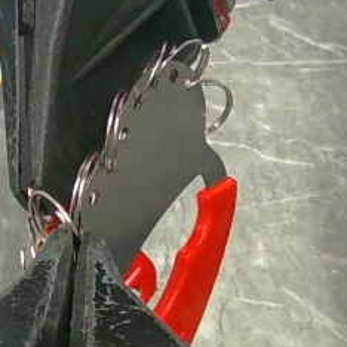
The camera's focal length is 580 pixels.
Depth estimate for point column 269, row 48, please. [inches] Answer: about 25 inches
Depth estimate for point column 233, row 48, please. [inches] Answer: about 25 inches
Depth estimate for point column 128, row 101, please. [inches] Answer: about 7 inches
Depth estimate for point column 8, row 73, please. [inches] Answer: about 6 inches
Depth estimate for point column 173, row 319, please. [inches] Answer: about 7 inches
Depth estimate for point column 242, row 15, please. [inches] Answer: about 27 inches
